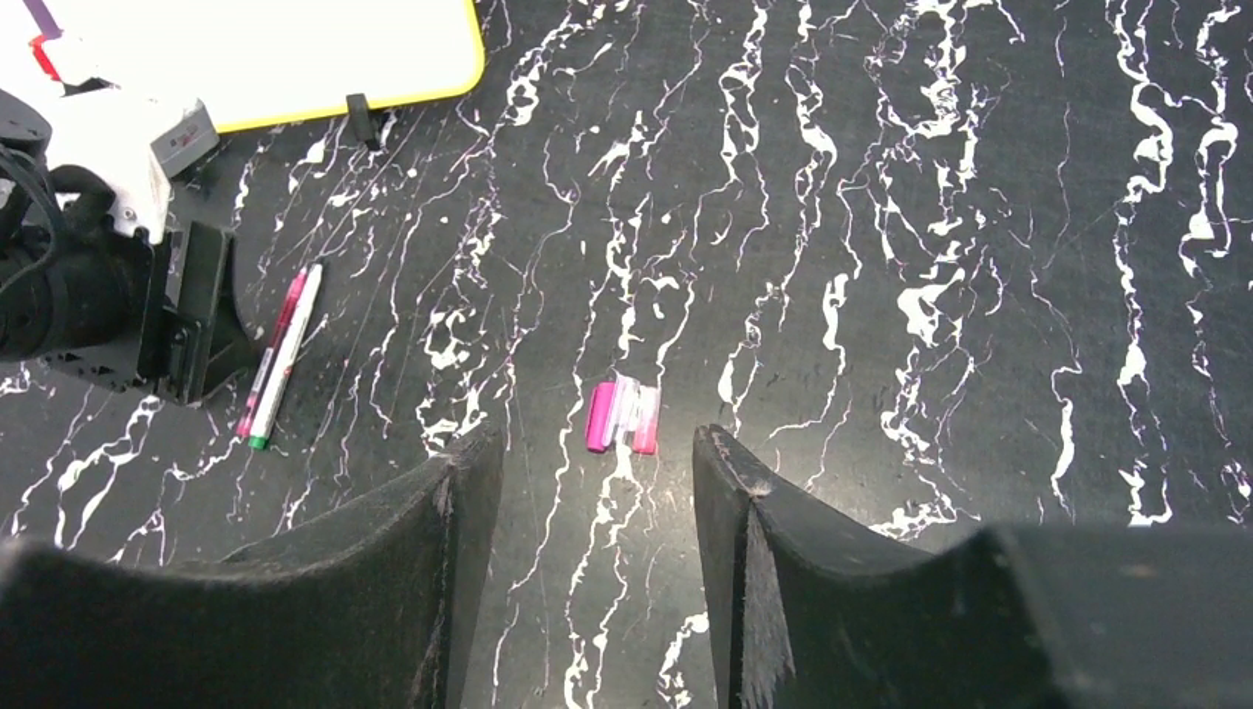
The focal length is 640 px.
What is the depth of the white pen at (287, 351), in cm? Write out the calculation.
Actual size ≈ 13.0 cm
Opposite edges: (254, 448), (318, 262)
Size in the image = √((318 − 254)² + (448 − 262)²) = 197 px
Depth = focal length × actual size ÷ size in the image = 640 × 13.0 ÷ 197 = 42.2 cm
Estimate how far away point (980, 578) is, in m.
0.037
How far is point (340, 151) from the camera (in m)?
0.473
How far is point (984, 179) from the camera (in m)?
0.424
